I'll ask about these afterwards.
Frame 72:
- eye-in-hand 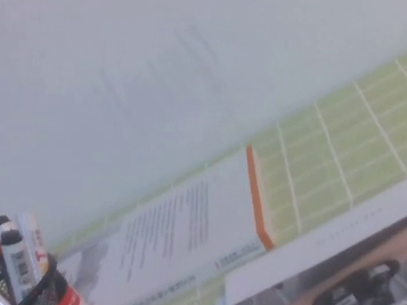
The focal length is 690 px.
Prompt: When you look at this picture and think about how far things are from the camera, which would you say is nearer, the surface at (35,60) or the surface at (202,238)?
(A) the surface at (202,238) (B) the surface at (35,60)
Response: A

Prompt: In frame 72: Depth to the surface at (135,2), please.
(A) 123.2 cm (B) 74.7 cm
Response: B

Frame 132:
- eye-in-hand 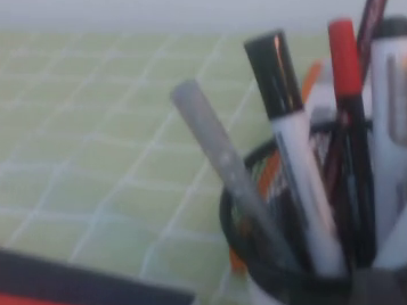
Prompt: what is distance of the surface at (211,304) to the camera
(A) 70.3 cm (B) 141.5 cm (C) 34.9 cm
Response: C

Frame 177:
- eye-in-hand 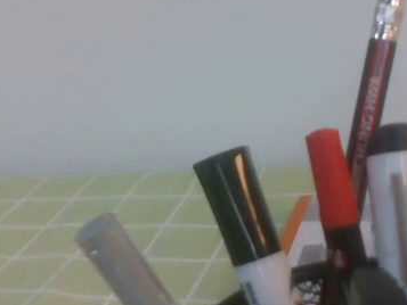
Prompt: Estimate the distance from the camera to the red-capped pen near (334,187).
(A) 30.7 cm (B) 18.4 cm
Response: B

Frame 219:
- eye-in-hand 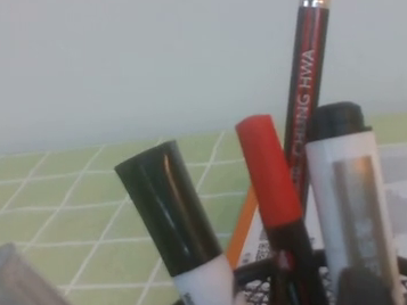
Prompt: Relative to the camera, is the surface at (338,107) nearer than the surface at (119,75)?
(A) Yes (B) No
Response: A

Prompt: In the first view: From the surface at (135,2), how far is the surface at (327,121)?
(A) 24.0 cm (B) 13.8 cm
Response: A

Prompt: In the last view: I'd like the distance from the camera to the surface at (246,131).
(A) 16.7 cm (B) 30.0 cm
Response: A

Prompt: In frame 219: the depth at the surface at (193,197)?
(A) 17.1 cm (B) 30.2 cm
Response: A

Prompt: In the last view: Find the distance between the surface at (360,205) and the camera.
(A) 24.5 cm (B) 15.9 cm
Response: B

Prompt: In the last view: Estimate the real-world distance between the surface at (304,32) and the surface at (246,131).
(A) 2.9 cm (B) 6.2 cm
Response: A

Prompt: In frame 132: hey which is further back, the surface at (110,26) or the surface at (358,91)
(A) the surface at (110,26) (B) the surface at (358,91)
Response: A

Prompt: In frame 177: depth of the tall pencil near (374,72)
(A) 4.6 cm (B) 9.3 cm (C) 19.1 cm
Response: C

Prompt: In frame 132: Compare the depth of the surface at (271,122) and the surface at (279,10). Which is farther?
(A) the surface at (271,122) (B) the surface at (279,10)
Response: B

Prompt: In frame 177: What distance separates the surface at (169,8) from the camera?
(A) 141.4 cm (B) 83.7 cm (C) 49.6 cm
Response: C

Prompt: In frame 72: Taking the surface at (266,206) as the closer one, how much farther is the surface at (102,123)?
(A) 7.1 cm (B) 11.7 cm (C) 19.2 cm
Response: C

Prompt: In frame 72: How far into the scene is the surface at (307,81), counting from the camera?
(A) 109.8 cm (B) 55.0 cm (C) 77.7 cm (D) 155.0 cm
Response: C

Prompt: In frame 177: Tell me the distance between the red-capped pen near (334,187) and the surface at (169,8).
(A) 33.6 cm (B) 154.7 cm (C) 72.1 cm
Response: A

